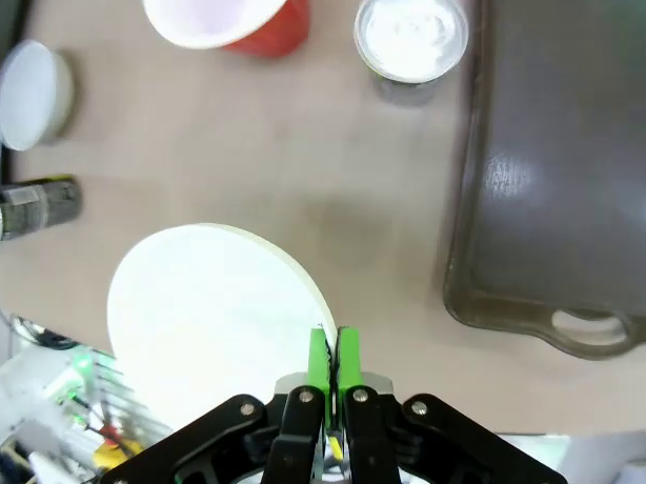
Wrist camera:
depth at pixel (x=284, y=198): 30.5 cm
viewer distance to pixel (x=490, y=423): 31.9 cm
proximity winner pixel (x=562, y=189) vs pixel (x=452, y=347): pixel (x=562, y=189)
